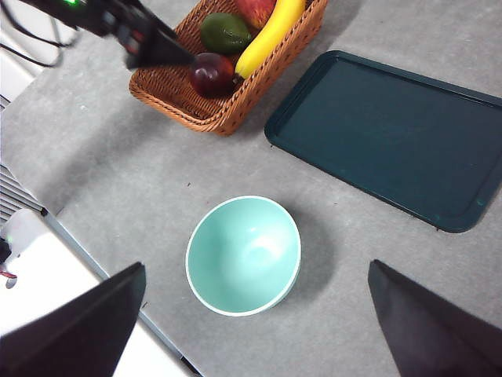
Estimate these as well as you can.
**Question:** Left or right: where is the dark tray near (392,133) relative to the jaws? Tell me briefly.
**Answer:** Confirmed: right.

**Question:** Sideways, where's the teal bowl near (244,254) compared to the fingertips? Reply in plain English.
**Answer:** Roughly 1.5 centimetres to the left for the teal bowl near (244,254).

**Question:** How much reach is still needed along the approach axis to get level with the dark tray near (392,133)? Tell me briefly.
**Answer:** 29.8 centimetres in the pointing direction.

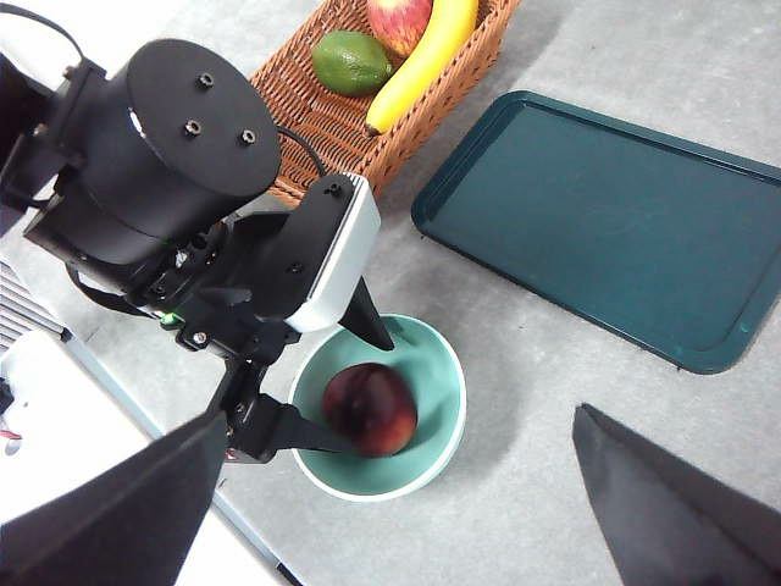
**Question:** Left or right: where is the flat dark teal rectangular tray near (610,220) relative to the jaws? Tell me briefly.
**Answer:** Confirmed: right.

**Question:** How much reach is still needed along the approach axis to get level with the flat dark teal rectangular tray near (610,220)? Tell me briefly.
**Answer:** 29.7 centimetres in the pointing direction.

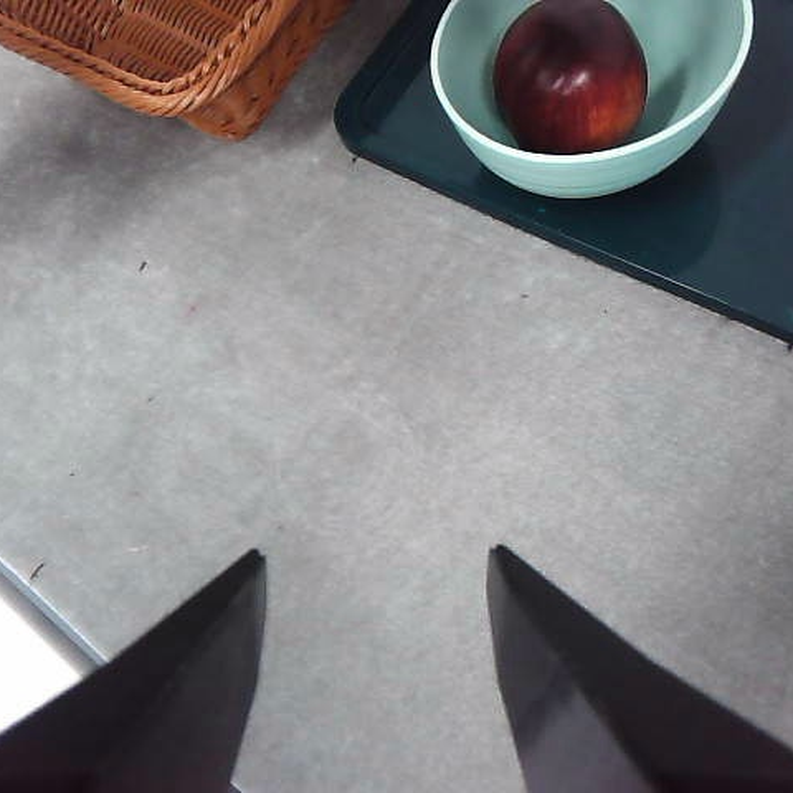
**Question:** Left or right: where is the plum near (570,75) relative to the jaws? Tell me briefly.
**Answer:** Confirmed: right.

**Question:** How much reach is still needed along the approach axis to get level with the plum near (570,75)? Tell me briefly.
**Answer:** 20.6 centimetres in the pointing direction.

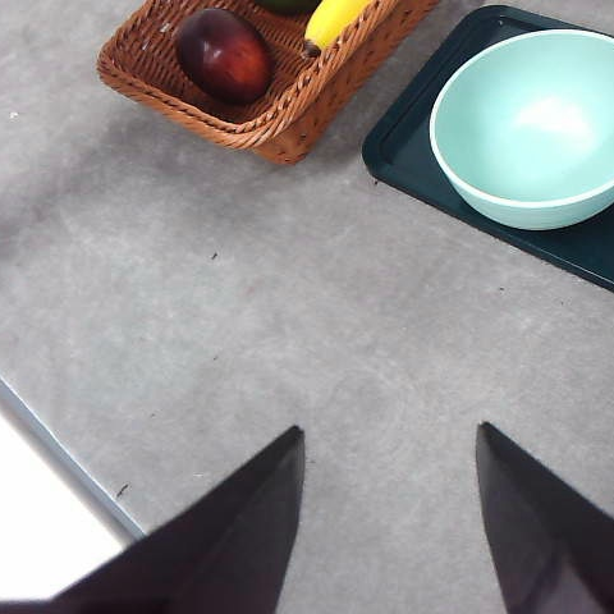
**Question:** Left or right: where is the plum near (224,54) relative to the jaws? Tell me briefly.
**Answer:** Confirmed: left.

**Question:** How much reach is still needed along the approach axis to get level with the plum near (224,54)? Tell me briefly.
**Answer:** 33.1 centimetres in the pointing direction.

